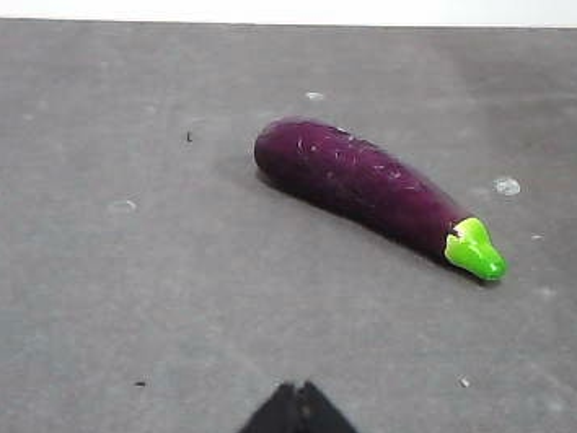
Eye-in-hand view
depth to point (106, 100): 55.7 cm
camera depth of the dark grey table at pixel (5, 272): 36.2 cm
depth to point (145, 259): 37.6 cm
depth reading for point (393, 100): 57.3 cm
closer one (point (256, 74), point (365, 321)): point (365, 321)
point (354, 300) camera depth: 35.0 cm
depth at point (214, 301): 34.6 cm
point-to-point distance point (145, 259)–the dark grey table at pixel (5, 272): 6.7 cm
